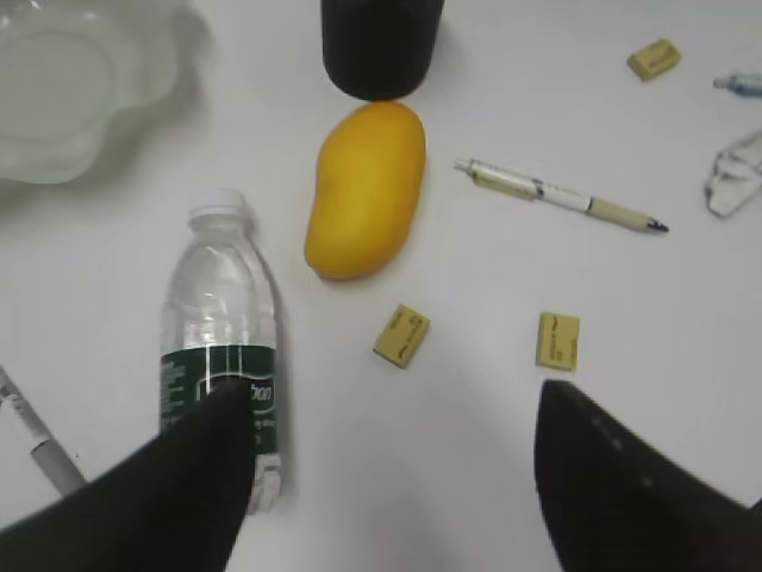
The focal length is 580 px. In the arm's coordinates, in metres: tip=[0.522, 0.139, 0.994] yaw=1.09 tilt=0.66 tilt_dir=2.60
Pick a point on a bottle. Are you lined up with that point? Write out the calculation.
Bottle: pixel (218, 316)
Where the gripper would land, going straight down: (369, 439)
Offset right in the image ≈ -0.076 m
Offset up in the image ≈ 0.057 m
Image right, in the arm's axes = (cos(yaw), sin(yaw)) = (cos(1.09), sin(1.09)) = (0.462, 0.887)
Image up, in the arm's axes = (-sin(yaw), cos(yaw)) = (-0.887, 0.462)
Move = offset right × image right + offset up × image up = -0.076 × (0.462, 0.887) + 0.057 × (-0.887, 0.462) = (-0.086, -0.041) m
Target = tip + move = (0.522, 0.139) + (-0.086, -0.041) = (0.436, 0.098) m
Length of the move = √((-0.086)² + (-0.041)²) = 0.095 m
Lined up (within 0.02 m)? 0.095 ≥ 0.02, so no
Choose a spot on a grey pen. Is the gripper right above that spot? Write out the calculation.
Grey pen: pixel (45, 452)
Where the gripper would land, going straight down: (369, 439)
Offset right in the image ≈ -0.170 m
Offset up in the image ≈ -0.007 m
Image right, in the arm's axes = (cos(yaw), sin(yaw)) = (cos(1.09), sin(1.09)) = (0.462, 0.887)
Image up, in the arm's axes = (-sin(yaw), cos(yaw)) = (-0.887, 0.462)
Move = offset right × image right + offset up × image up = -0.170 × (0.462, 0.887) + (-0.007) × (-0.887, 0.462) = (-0.072, -0.154) m
Target = tip + move = (0.522, 0.139) + (-0.072, -0.154) = (0.450, -0.015) m
Length of the move = √((-0.072)² + (-0.154)²) = 0.170 m
Lined up (within 0.02 m)? 0.170 ≥ 0.02, so no
